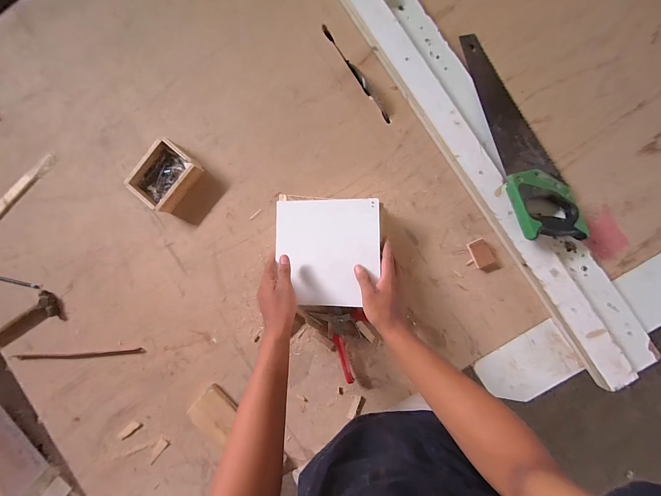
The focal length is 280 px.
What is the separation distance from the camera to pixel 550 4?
1.926 feet

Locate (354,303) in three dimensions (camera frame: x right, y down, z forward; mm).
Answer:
(43, 100, 512)

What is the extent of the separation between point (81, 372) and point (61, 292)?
0.189m

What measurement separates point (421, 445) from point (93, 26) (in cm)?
104.0

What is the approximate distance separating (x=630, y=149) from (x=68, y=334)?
1241 mm

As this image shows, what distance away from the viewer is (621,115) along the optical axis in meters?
0.547

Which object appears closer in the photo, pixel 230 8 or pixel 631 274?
pixel 631 274

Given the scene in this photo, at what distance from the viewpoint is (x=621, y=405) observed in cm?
122.4

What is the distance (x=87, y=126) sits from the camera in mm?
622

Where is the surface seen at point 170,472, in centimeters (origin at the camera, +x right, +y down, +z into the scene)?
(-35.5, 49.9, 63.2)

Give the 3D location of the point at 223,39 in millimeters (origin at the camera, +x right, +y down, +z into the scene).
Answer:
(-229, -447, 609)

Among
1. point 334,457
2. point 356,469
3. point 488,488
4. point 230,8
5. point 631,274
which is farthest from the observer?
point 230,8

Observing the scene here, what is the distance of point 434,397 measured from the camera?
42.2cm

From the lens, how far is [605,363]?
511mm

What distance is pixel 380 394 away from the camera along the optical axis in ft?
1.930

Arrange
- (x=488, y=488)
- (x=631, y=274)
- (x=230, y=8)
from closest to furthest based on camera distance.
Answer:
(x=488, y=488), (x=631, y=274), (x=230, y=8)

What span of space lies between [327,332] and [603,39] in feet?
2.609

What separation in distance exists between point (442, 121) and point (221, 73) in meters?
0.468

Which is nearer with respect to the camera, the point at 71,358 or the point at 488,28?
the point at 488,28

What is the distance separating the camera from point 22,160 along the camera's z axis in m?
0.650

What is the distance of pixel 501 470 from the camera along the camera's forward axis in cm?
35.0

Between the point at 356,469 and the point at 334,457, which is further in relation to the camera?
the point at 334,457

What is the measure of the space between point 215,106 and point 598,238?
815 mm
